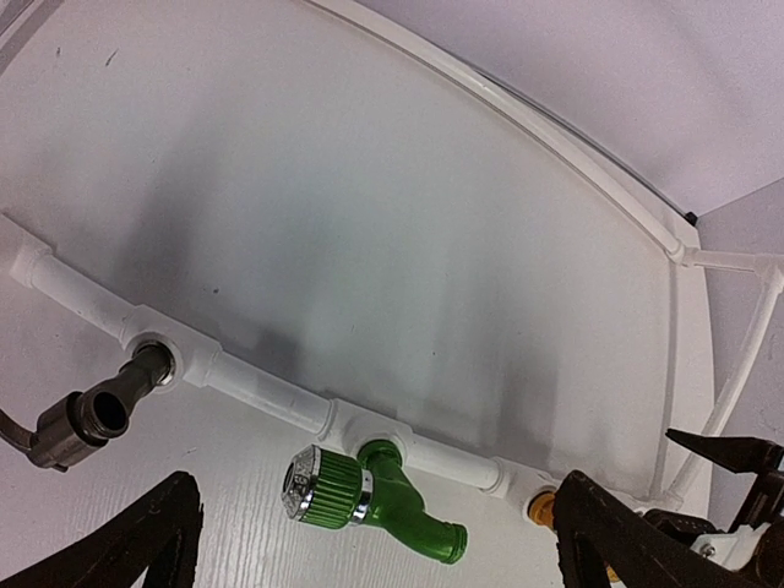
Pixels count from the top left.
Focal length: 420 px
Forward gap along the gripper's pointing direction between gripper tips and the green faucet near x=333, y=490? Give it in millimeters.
About 49 mm.
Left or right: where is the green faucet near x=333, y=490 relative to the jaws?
That's left.
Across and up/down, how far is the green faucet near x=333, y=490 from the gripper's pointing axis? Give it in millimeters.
Move 21 mm to the left and 64 mm down.
